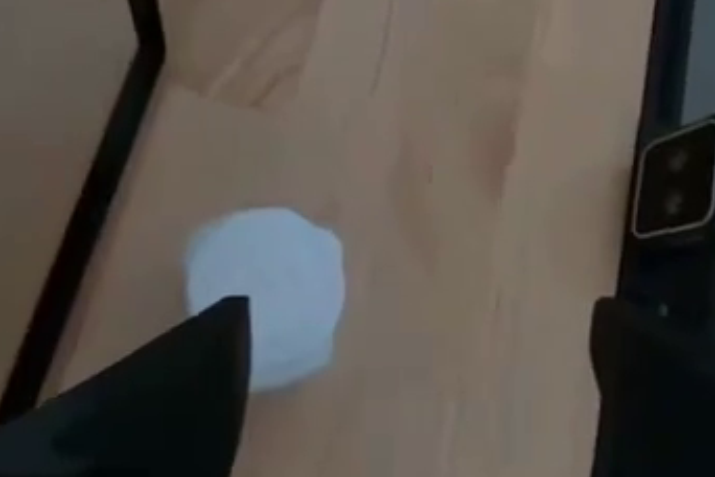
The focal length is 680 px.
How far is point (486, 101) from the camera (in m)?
0.298
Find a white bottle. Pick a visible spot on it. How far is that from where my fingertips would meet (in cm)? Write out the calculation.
Where the fingertips would meet: pixel (433, 331), depth: about 11.0 cm
White bottle: pixel (266, 296), depth: about 17.3 cm
Forward = object depth - fingertip depth = 17.3 - 11.0 = 6.3 cm
Right of the fingertips: about -3.7 cm
Down from the fingertips: about 0.2 cm
Straight-line distance = sqrt(forward^2 + right^2 + down^2) = sqrt(6.3^2 + (-3.7)^2 + 0.2^2) = 7.3 cm
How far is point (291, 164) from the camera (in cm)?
27.0
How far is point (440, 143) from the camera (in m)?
0.288
